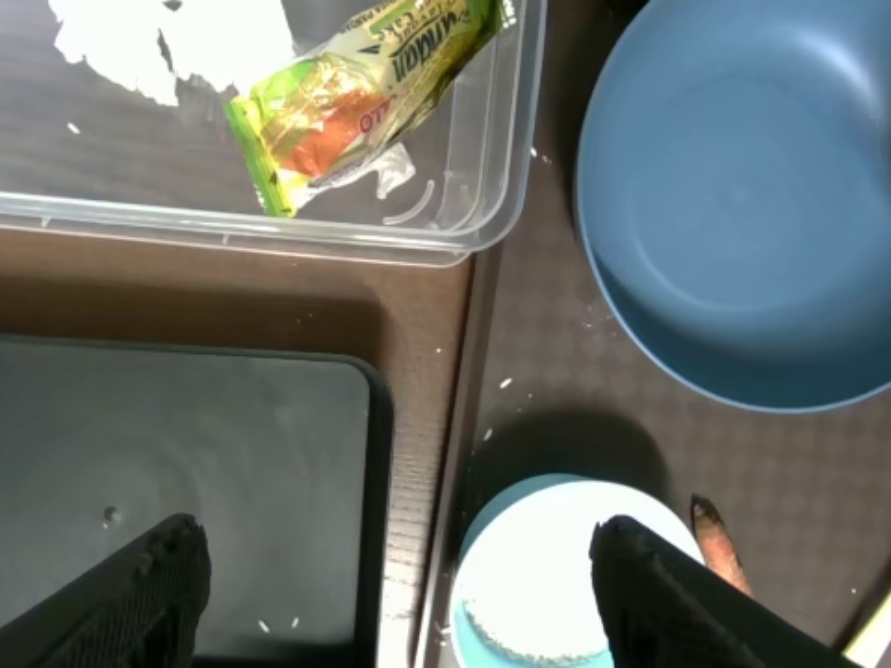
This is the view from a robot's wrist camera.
**remaining gripper advance to the bowl at column 787, row 112? Report lengths in mm. Just the number.**
246

**how far in front of the tool tip is the brown tray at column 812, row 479, along the approach
Report lengths in mm. Just the number.**
187

**sideways and vertical correction to aim the gripper at the bowl at column 787, row 112? Report lengths in mm.**
right 194, up 41

**Operator question: is the brown tray to the gripper's left in this view? (yes/no)**
no

